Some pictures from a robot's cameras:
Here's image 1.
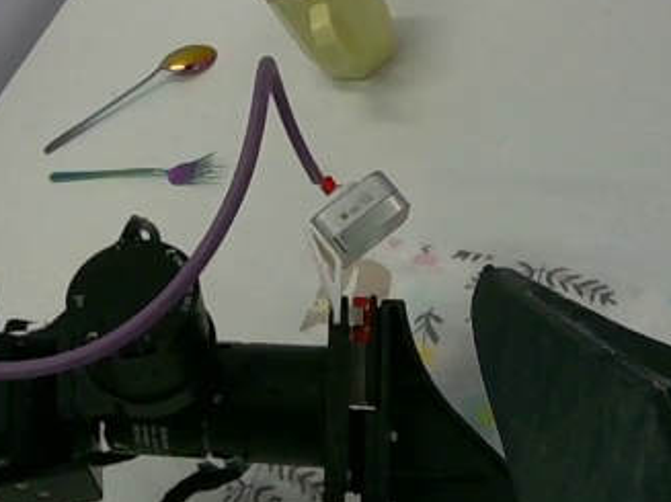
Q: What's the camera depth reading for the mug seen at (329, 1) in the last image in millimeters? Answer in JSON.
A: {"result_mm": 581}
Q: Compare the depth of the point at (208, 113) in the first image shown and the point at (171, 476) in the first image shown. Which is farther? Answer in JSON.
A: {"result": "point at (208, 113) in the first image shown"}
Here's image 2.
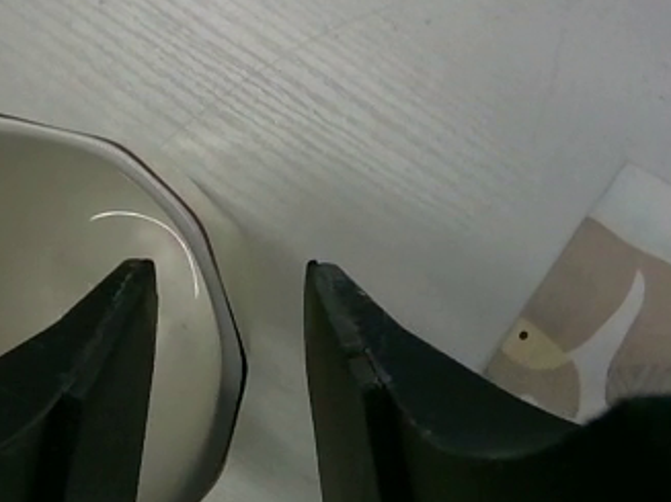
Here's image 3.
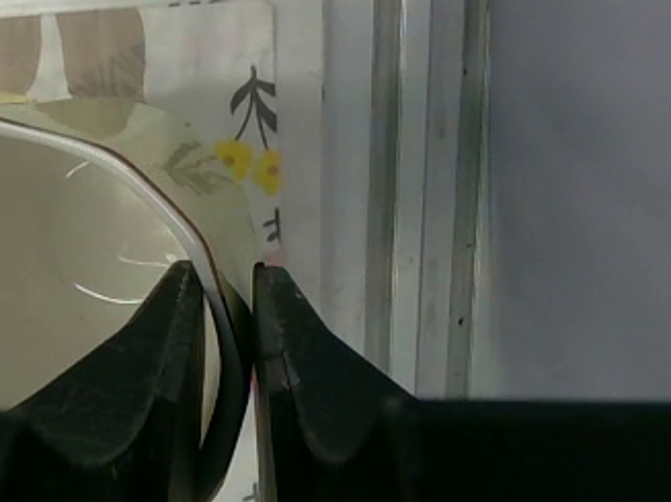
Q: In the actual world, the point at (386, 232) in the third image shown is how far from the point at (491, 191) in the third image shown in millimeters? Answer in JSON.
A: {"result_mm": 46}
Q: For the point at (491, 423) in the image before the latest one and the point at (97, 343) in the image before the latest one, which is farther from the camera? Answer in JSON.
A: {"result": "point at (97, 343) in the image before the latest one"}
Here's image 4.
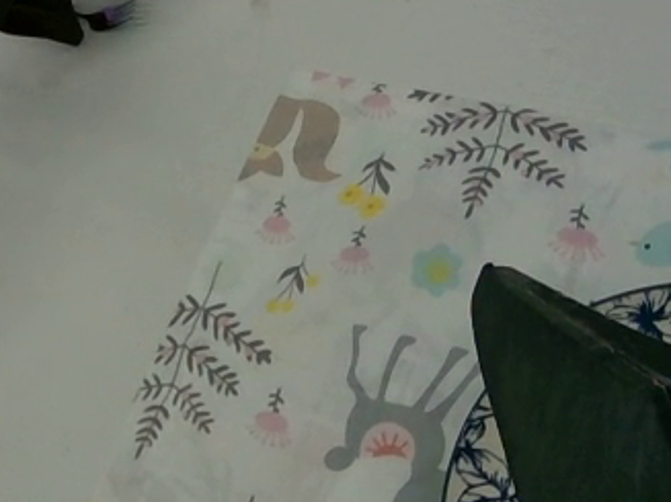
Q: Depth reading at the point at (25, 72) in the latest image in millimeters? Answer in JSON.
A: {"result_mm": 605}
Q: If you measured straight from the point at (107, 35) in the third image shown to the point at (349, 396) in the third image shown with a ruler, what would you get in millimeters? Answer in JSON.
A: {"result_mm": 181}
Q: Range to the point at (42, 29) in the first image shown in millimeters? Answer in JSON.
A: {"result_mm": 977}
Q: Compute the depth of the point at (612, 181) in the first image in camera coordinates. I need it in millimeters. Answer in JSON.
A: {"result_mm": 528}
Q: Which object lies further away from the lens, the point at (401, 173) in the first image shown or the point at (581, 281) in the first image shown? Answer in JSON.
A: {"result": "point at (401, 173) in the first image shown"}
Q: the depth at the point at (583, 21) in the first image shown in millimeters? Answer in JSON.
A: {"result_mm": 608}
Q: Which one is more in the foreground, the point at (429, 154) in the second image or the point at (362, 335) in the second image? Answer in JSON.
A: {"result": "point at (362, 335) in the second image"}
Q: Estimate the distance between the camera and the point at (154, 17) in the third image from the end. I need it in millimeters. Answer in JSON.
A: {"result_mm": 234}
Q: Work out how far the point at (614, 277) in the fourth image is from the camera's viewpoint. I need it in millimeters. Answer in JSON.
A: {"result_mm": 396}
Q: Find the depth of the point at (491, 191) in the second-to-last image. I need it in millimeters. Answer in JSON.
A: {"result_mm": 296}
